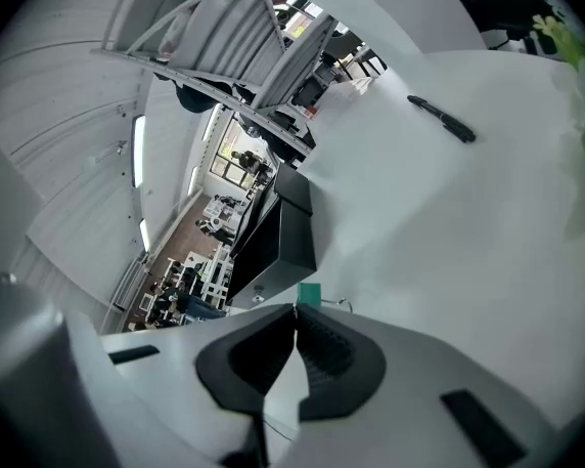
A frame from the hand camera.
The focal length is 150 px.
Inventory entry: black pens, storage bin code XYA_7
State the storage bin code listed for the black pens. XYA_7
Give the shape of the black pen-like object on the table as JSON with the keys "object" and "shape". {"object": "black pen-like object", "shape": "long and thin"}
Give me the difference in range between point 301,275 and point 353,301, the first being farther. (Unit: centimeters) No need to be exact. 7 cm
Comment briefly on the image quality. Wide-angle distortion with dark corners
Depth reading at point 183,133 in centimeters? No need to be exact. 281 cm
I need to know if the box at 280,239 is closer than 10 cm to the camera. No
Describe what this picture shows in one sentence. A tilted wide-angle view shows a black-tipped gripper over a white table with a black pen, a small green object and dark box-like objects, with a busy indoor workspace in the background.
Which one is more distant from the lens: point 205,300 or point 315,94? Point 205,300
